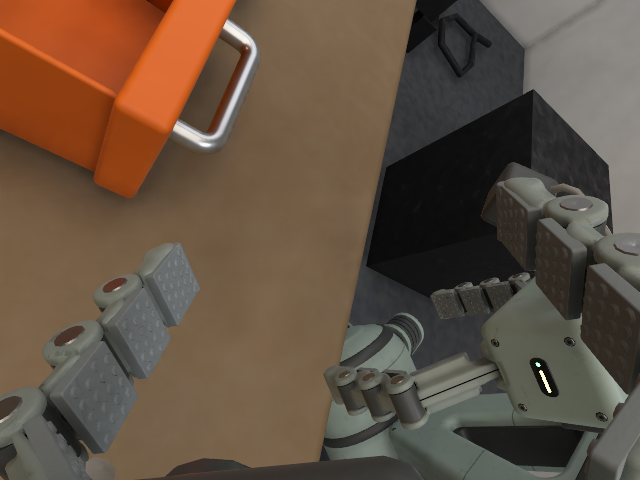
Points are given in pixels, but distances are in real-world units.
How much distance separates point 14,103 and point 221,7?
0.441ft

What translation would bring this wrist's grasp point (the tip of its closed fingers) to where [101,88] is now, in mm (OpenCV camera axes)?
(-117, -77, 53)

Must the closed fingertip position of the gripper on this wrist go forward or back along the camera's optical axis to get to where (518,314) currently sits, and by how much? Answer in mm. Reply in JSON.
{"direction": "forward", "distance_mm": 39}

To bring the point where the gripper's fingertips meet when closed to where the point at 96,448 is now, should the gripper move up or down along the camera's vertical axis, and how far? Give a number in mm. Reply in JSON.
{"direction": "down", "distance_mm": 52}

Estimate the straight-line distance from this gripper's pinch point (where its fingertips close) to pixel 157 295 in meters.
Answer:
0.066

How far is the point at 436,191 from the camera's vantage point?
4.300ft

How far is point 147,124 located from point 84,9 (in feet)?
0.601

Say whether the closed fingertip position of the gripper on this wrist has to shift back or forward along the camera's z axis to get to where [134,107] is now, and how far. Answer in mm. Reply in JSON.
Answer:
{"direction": "forward", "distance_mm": 50}

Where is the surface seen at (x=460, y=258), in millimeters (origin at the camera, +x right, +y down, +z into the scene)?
(432, 57, 1222)

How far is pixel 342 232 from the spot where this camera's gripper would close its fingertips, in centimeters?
27.7

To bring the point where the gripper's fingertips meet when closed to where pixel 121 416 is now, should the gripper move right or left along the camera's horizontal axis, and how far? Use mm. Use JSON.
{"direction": "left", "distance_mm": 59}

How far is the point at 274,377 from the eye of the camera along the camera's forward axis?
347mm

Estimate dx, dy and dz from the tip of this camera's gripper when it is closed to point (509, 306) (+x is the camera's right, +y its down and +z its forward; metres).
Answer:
(0.091, 0.034, 0.054)

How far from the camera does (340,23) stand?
1.633ft

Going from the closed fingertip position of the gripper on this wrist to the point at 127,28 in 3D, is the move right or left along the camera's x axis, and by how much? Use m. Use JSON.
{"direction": "left", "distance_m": 0.163}

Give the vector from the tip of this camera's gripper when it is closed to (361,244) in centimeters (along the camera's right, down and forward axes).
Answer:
(4.0, 0.5, 28.9)

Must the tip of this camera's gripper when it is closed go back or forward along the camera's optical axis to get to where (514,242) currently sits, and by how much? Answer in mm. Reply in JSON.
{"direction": "back", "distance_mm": 20}

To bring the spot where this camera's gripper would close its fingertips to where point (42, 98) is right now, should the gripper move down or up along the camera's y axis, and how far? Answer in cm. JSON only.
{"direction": "up", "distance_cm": 7.9}

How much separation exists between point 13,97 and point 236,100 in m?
0.133

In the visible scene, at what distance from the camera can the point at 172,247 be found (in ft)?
0.487
